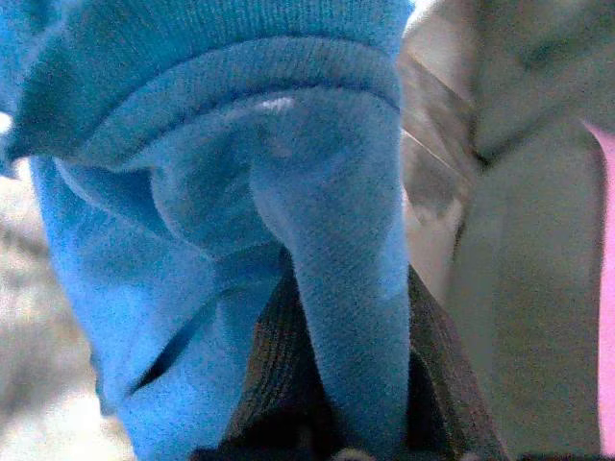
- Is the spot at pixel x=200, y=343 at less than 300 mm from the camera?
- yes
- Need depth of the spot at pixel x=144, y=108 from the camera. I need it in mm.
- 63 mm
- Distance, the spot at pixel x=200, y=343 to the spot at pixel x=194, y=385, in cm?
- 1.4 cm
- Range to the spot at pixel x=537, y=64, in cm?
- 95.9 cm
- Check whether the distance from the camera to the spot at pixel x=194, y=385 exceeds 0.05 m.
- yes
